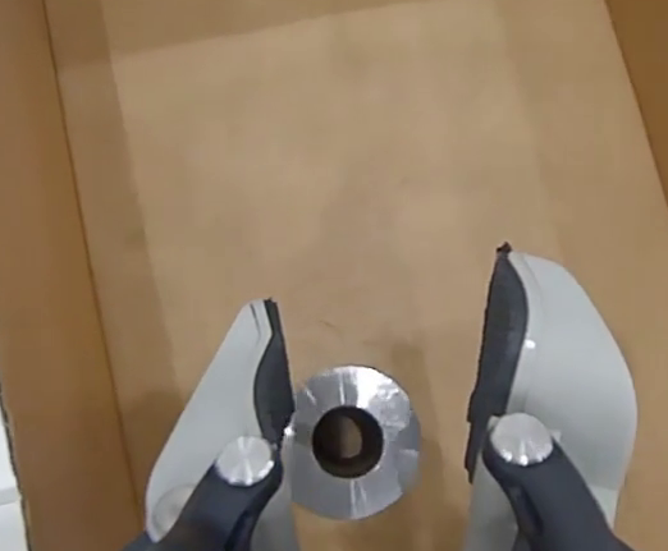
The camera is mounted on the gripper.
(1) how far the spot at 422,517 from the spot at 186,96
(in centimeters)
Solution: ~16.2 cm
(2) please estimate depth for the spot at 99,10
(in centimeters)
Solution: ~22.5 cm
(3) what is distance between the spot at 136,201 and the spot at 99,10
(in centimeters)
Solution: ~7.0 cm
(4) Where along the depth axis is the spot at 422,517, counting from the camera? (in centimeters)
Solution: ~19.3 cm
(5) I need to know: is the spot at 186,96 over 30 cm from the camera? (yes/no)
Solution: No
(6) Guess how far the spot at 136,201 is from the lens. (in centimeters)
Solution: ~21.3 cm
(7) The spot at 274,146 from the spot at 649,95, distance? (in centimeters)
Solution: ~13.4 cm
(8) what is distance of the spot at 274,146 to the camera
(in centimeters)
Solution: ~21.5 cm
